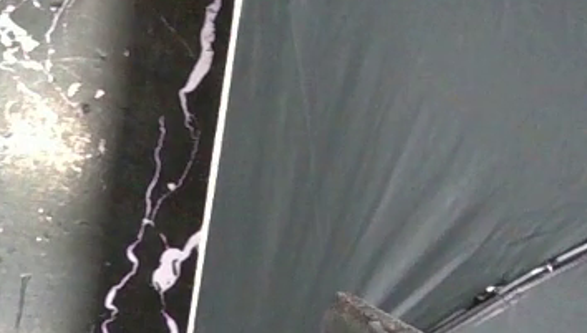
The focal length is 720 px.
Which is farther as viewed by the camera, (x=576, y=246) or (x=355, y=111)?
(x=576, y=246)

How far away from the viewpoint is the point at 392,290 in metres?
0.375

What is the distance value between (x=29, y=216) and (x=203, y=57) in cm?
10.9

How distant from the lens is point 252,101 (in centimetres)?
34.7

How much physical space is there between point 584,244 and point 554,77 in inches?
3.58

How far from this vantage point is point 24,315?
295 mm

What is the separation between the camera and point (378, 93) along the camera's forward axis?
376 mm

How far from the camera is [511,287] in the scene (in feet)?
1.331

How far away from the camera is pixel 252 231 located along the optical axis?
34.4 centimetres

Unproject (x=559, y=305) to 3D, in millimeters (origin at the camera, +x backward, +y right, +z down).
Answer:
(-419, 137, 75)

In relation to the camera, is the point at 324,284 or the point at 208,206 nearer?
the point at 208,206

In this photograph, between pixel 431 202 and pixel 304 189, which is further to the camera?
pixel 431 202

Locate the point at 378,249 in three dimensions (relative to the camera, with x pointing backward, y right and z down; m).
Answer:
(-0.373, 0.040, 0.041)

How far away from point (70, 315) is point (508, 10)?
0.274 m

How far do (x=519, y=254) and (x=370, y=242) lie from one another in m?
0.088

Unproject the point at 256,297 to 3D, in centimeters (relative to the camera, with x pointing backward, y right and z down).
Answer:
(-34.2, -1.8, 6.2)

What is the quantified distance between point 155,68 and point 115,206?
6.6 centimetres

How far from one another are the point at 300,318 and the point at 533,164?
6.00 inches

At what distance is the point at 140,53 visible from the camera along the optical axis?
32.4 cm

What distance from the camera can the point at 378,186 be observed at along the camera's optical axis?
374 millimetres

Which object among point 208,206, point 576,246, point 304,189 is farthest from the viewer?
point 576,246

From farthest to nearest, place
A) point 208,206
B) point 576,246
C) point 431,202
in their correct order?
point 576,246 > point 431,202 > point 208,206

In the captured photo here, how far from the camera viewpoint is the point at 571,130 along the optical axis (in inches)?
16.77
